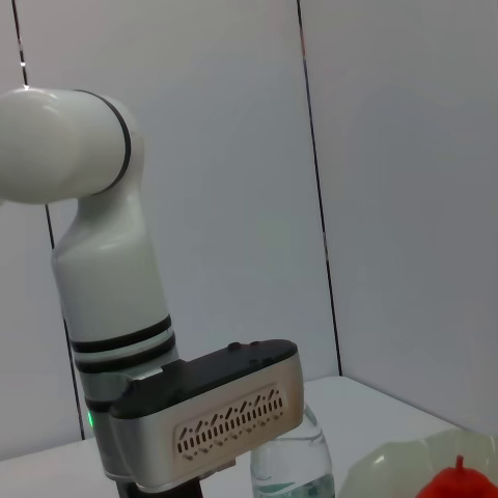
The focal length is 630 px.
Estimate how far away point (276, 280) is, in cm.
96.6
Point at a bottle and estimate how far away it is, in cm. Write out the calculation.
Position in the image: (291, 466)
Edges: (251, 458), (328, 450)
Span in the image = √((328 - 251)² + (458 - 450)²) = 77 px
True span ≈ 5.6 cm
Distance = focal length · true span / span in the image = 630 · 5.6 / 77 = 45.8 cm
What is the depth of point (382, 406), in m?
0.847
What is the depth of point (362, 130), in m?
0.849
